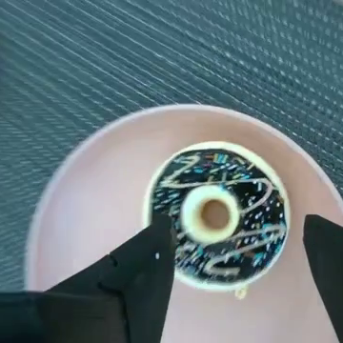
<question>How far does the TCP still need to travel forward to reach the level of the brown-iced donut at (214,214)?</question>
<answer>50 mm</answer>
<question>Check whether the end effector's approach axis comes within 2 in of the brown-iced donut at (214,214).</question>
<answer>yes</answer>
